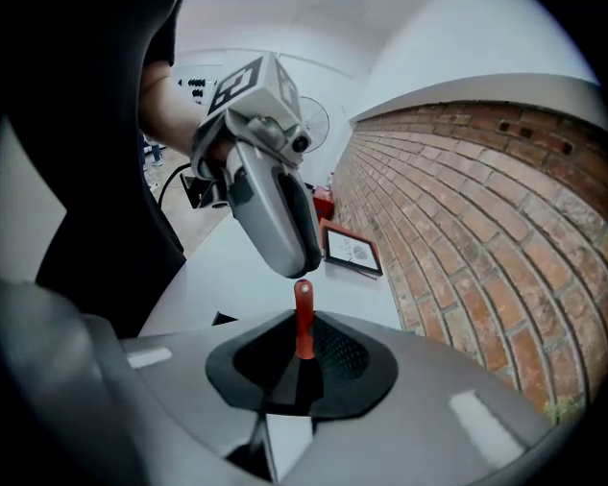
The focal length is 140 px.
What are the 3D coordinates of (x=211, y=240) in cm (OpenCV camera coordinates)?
(-24.1, -0.6, 34.1)

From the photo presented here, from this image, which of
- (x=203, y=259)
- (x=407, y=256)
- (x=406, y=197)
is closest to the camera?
(x=203, y=259)

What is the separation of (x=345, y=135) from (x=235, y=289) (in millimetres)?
2640

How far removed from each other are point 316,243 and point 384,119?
4.736ft

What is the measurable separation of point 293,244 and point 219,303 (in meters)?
0.255

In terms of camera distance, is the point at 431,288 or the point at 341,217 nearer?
the point at 431,288

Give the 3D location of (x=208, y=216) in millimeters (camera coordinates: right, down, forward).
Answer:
(-999, -274, 1347)

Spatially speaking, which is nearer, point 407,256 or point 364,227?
point 407,256

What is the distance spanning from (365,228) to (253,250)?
0.640 m

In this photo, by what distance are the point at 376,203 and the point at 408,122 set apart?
1.777 feet

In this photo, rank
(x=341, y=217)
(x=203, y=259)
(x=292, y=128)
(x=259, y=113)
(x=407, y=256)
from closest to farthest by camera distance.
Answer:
(x=259, y=113) < (x=292, y=128) < (x=203, y=259) < (x=407, y=256) < (x=341, y=217)

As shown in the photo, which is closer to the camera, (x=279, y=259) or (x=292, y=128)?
(x=279, y=259)

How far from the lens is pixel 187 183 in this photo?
0.131m

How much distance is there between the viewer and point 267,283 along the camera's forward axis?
0.323 m

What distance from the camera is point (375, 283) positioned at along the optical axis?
0.449 m

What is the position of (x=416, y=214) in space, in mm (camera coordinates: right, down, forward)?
(411, -103, 442)

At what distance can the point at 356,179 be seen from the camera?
1.154 meters

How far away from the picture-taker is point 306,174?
100.77 inches

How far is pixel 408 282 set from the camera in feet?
1.289

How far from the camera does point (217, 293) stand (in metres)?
0.262

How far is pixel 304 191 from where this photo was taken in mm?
141

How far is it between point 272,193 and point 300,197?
5.4 centimetres

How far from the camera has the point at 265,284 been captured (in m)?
0.320
